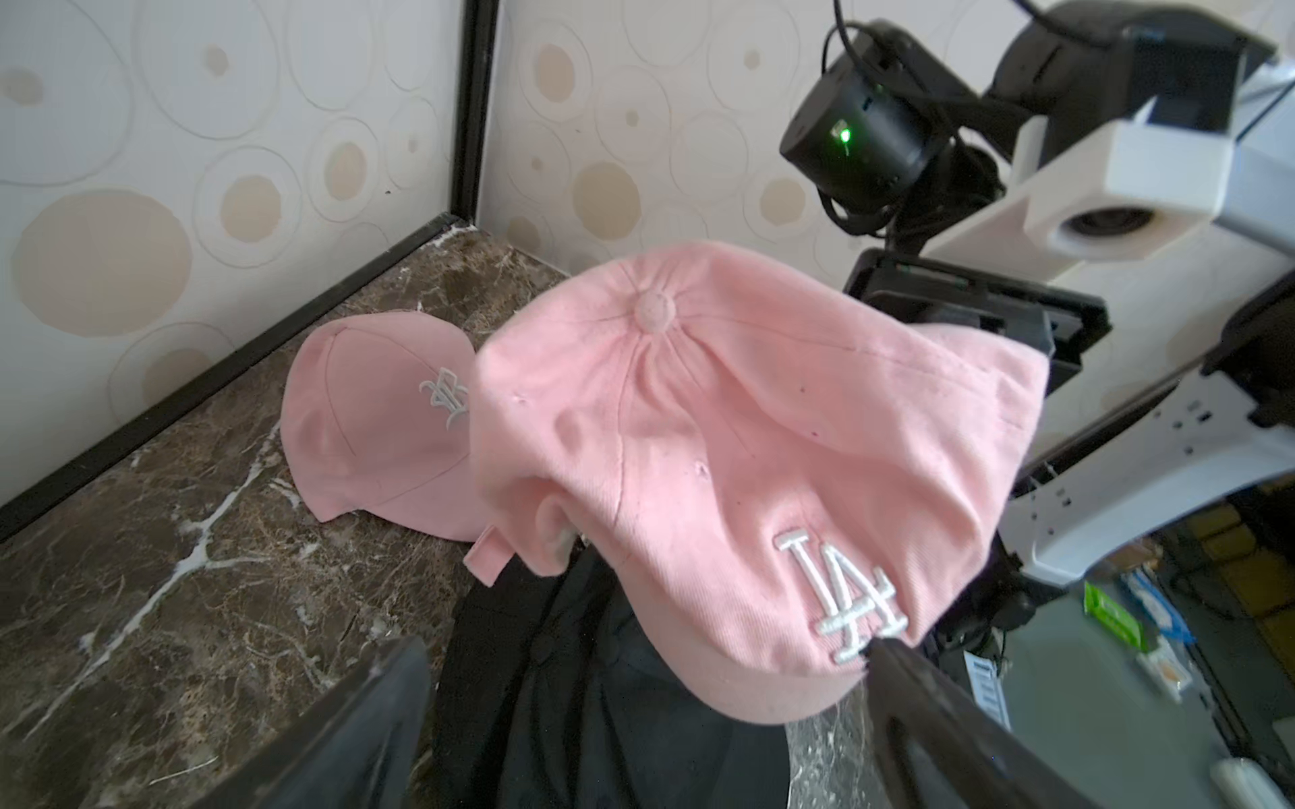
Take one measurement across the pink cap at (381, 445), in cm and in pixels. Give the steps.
Actual size ≈ 16.3 cm
Endpoints: (370, 315), (388, 519)
Apparent size = sqrt((388 - 370)^2 + (519 - 315)^2) = 205 px
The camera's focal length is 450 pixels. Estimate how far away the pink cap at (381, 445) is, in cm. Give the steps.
Distance = focal length * actual size / apparent size = 450 * 16.3 / 205 = 35.8 cm
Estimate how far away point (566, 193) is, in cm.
68.3
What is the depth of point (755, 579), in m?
0.126
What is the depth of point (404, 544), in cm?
37.9
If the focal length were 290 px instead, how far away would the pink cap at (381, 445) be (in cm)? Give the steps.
Distance = focal length * actual size / apparent size = 290 * 16.3 / 205 = 23.1 cm
